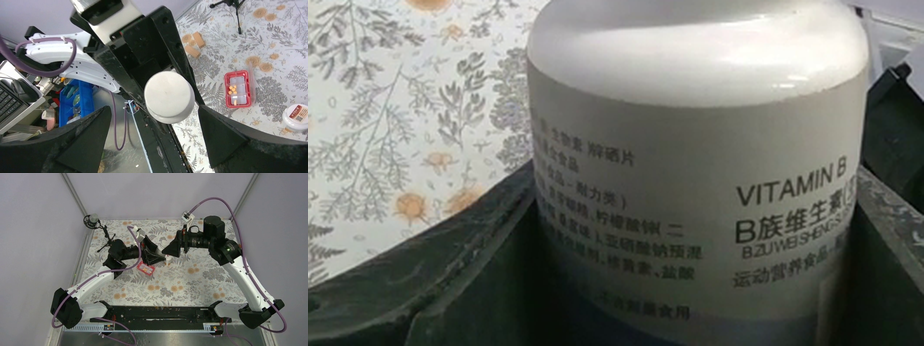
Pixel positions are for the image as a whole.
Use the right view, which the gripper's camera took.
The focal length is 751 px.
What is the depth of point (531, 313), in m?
0.116
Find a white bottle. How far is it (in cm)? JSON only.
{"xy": [693, 89], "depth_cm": 9.1}
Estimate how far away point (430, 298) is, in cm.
7.8
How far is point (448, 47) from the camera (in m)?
0.632
